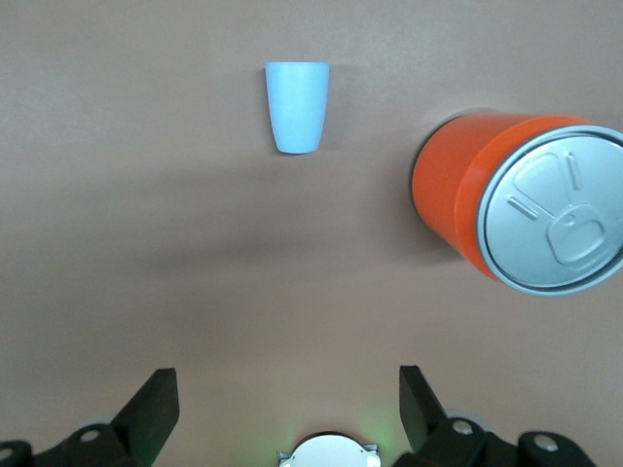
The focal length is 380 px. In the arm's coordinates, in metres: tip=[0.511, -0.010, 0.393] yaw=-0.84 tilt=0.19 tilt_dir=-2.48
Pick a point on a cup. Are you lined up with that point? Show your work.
Cup: pixel (297, 85)
Going straight down, the gripper lands at: (307, 192)
Gap right in the image ≈ -0.008 m
Gap up in the image ≈ 0.140 m
Image right, in the arm's axes = (cos(yaw), sin(yaw)) = (cos(-0.84), sin(-0.84)) = (0.667, -0.745)
Image up, in the arm's axes = (-sin(yaw), cos(yaw)) = (0.745, 0.667)
Move = gap right × image right + gap up × image up = -0.008 × (0.667, -0.745) + 0.140 × (0.745, 0.667) = (0.099, 0.099) m
Target = tip + move = (0.511, -0.010) + (0.099, 0.099) = (0.610, 0.089) m
Length of the move = √(0.099² + 0.099²) = 0.140 m
Lined up (within 0.02 m)? 0.140 ≥ 0.02, so no
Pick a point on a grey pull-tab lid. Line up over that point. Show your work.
Grey pull-tab lid: pixel (550, 214)
Going straight down, the gripper lands at: (307, 192)
Gap right in the image ≈ 0.229 m
Gap up in the image ≈ 0.019 m (measured in the arm's xy plane; from this camera angle, the point appears below the landing spot)
Image right, in the arm's axes = (cos(yaw), sin(yaw)) = (cos(-0.84), sin(-0.84)) = (0.667, -0.745)
Image up, in the arm's axes = (-sin(yaw), cos(yaw)) = (0.745, 0.667)
Move = gap right × image right + gap up × image up = 0.229 × (0.667, -0.745) + 0.019 × (0.745, 0.667) = (0.167, -0.158) m
Target = tip + move = (0.511, -0.010) + (0.167, -0.158) = (0.678, -0.168) m
Length of the move = √(0.167² + (-0.158)²) = 0.230 m
Lined up before the move (within 0.02 m)? 0.230 ≥ 0.02, so no
